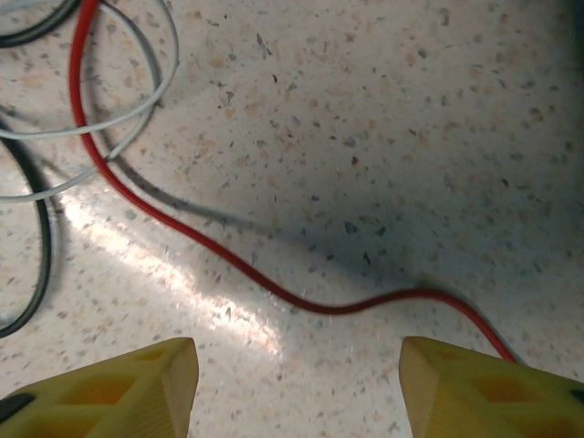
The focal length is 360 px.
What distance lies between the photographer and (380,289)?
0.391 feet

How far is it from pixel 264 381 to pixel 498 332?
3.31 inches

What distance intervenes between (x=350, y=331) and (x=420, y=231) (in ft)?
0.137

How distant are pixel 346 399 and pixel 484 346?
0.052 metres

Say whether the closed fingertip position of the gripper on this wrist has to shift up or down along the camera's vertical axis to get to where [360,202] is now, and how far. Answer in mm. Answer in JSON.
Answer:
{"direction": "up", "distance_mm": 41}

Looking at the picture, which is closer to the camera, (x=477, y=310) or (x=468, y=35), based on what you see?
(x=468, y=35)

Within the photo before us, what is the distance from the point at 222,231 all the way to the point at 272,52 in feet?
0.183

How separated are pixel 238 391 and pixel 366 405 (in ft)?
0.155

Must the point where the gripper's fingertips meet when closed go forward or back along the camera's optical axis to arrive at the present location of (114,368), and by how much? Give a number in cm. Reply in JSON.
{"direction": "back", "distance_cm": 1.9}

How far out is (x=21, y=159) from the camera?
11.0 centimetres

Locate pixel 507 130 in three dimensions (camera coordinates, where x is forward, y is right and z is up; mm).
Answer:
(105, 64, 27)

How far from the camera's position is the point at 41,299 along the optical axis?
0.388 ft

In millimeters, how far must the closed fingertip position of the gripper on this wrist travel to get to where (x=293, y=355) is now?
35

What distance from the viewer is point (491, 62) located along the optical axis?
0.329ft

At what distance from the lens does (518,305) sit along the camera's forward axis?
0.391ft

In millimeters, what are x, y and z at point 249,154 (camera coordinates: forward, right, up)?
(109, -13, 21)

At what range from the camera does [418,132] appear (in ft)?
0.347

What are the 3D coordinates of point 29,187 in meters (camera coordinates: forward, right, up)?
(0.110, -0.082, 0.011)

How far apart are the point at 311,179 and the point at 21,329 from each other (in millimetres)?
116

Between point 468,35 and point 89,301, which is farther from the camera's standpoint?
point 89,301

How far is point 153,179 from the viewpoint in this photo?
0.365 ft

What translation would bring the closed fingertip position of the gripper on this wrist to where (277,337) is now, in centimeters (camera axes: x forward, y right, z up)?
(3.1, -0.7, -0.5)

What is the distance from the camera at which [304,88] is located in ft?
0.339

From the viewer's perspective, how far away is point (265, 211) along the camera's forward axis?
0.113 m
